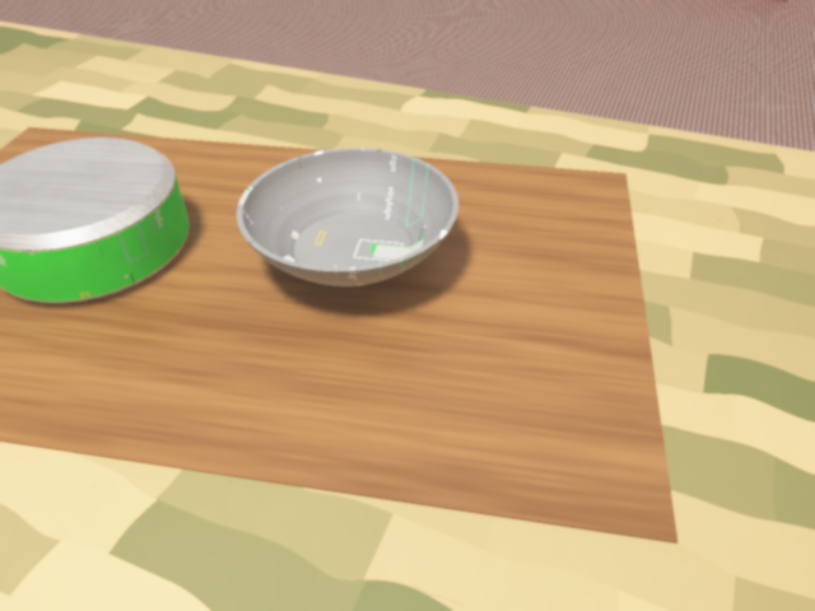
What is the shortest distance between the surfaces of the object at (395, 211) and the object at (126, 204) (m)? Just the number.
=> 0.03
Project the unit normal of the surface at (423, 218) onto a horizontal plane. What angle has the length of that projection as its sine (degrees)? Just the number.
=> 45
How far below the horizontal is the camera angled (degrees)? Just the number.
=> 42
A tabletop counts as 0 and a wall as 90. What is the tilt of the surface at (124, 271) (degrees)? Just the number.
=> 90
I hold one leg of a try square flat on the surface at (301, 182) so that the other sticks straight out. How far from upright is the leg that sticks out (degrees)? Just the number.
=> 53
